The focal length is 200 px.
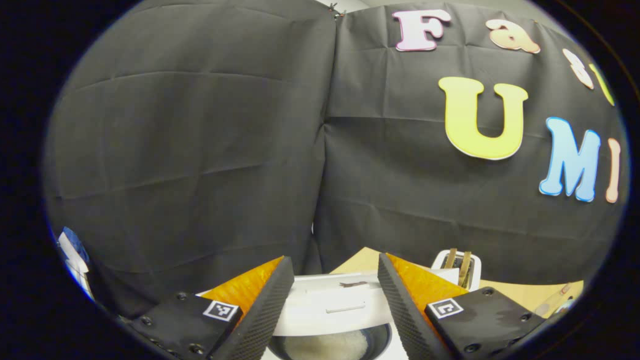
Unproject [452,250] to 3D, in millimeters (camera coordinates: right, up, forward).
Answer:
(348, -220, 401)

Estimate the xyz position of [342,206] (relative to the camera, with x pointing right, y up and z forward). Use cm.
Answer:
(10.5, -14.5, 91.6)

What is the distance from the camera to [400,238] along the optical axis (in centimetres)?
75.3

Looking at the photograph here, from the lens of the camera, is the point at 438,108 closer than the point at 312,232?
Yes

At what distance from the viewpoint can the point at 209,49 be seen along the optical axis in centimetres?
48.3

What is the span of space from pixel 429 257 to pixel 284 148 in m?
0.82

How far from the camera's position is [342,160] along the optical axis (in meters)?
0.87

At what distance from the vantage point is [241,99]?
0.64m

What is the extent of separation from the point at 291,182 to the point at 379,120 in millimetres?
484

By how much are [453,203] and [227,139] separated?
0.88m

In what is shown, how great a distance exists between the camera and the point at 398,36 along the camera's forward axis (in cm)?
57.7

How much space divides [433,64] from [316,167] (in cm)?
73.8

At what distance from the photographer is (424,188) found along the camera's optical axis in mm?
656

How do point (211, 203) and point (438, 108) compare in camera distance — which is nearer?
point (438, 108)

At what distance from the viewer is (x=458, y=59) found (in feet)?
1.51

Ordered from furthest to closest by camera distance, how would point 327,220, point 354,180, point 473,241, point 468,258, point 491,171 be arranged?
point 327,220 > point 354,180 > point 473,241 > point 491,171 > point 468,258

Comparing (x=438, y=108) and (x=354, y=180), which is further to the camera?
(x=354, y=180)

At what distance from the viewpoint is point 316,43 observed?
725 mm

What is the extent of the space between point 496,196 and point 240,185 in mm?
967

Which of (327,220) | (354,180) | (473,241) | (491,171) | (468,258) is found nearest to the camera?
(468,258)

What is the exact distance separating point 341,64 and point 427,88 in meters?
0.44

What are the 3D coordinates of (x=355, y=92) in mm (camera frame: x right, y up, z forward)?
(153, 435, 769)

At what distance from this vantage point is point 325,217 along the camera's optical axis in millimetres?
996
